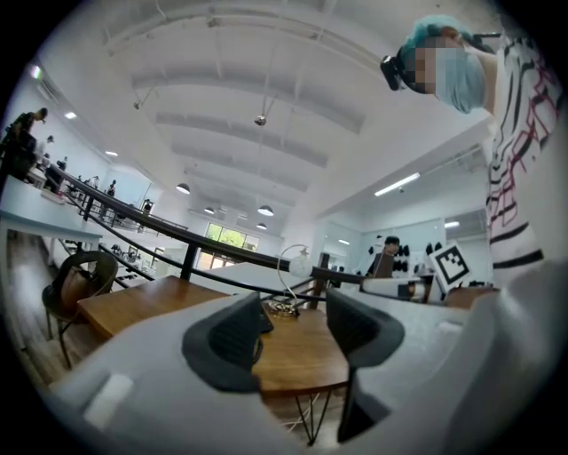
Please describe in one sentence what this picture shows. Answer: A fisheye view past two black gripper fingers shows wooden tables beside a dark railing in a bright, white room with an arched ceiling, with a masked person in a patterned top at the right and other people in the background.
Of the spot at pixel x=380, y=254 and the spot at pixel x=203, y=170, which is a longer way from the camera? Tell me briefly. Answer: The spot at pixel x=203, y=170 is further.
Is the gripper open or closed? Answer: The gripper is open.
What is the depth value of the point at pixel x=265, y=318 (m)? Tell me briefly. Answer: Maybe 0.53 m.
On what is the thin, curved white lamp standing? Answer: On a wooden table
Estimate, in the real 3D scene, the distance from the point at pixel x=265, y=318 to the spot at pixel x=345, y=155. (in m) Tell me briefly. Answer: Somewhere around 3.21 m.
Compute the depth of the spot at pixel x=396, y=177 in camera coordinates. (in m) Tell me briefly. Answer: The depth is 1.37 m.
